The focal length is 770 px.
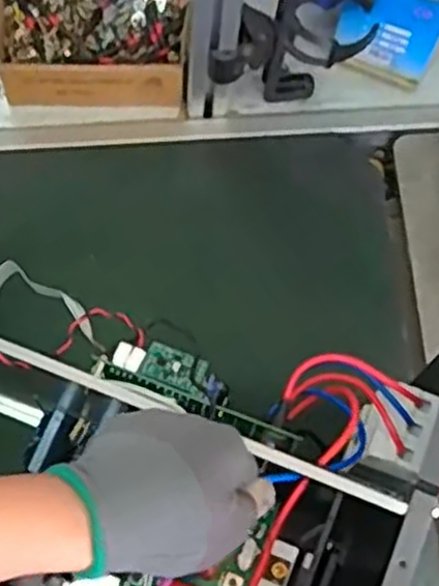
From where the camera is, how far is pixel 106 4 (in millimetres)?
808

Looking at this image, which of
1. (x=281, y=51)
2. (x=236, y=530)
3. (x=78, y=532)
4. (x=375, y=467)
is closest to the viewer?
(x=78, y=532)

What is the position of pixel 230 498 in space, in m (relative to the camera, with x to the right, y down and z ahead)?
(0.005, 0.098, 0.360)

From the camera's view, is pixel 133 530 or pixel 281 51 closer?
pixel 133 530

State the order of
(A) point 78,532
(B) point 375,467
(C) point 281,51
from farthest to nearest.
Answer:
(C) point 281,51
(B) point 375,467
(A) point 78,532

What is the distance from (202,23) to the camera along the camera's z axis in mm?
695

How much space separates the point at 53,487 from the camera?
0.334 metres

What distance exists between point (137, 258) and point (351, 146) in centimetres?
23.9

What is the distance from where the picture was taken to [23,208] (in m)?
0.724

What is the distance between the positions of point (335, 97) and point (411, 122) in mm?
77

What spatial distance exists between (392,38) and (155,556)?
57.9cm

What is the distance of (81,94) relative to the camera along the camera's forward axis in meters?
0.778

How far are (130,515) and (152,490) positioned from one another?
0.052ft

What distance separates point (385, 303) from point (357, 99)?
0.219 m

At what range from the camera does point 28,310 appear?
24.35 inches

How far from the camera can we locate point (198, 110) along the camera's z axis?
31.11 inches

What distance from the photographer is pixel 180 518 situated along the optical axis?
349 millimetres

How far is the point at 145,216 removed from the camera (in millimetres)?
740

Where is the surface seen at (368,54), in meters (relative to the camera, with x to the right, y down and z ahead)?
(0.137, -0.221, 0.789)

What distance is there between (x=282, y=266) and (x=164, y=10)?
28.4cm

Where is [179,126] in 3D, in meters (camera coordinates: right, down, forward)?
(-0.041, -0.160, 0.789)

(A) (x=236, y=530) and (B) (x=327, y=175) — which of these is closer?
(A) (x=236, y=530)

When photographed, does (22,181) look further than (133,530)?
Yes
